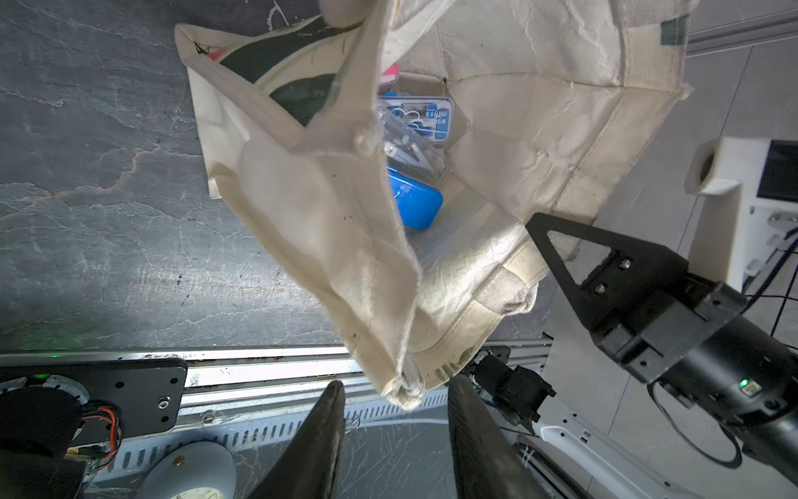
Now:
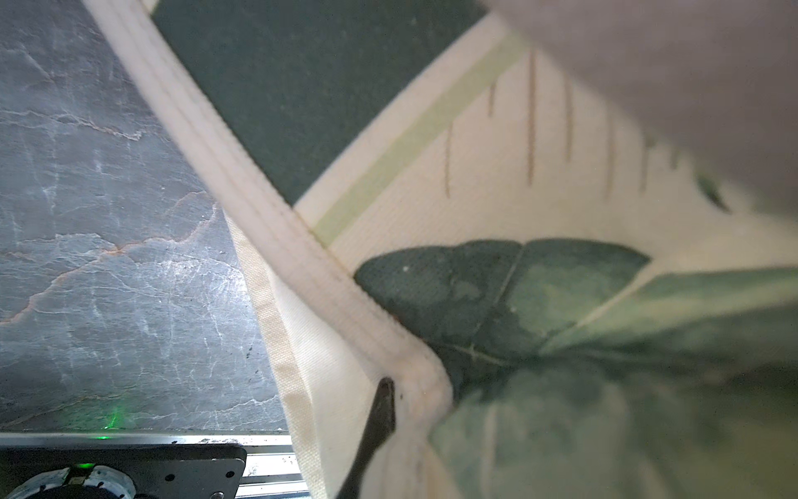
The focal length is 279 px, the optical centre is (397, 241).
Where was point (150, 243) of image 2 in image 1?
[80, 189]
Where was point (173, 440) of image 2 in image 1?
[119, 357]
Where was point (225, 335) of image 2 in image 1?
[156, 266]
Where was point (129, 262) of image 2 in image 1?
[63, 206]
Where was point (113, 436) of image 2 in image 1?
[64, 354]
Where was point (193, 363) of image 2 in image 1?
[130, 290]
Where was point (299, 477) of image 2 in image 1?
[238, 386]
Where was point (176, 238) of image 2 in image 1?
[103, 185]
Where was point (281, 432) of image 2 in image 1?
[216, 347]
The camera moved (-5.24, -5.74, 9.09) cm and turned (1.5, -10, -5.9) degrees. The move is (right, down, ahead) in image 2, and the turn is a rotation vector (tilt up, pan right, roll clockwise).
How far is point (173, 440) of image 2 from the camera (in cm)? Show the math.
Match in image 1: (119, 357)
Lens distortion: small, but non-square pixels can throw off triangulation
Depth ≈ 21.2 cm
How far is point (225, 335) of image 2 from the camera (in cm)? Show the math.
Match in image 1: (156, 266)
Lens distortion: small
Corrected for the turn = (156, 266) rotated by (-1.5, 10, 5.9) degrees = (229, 250)
Parallax in y = 250 − 335 = -85 px
Pixels from centre = 250 − 241 = 9 px
Depth = (focal length × move down − pixels from centre × move ahead) / parallax = (279 × (-5.74) − 9 × 9.09) / (-85) = (-1601.46 − 81.81) / (-85) = -1683.27 / (-85) = 19.8 cm
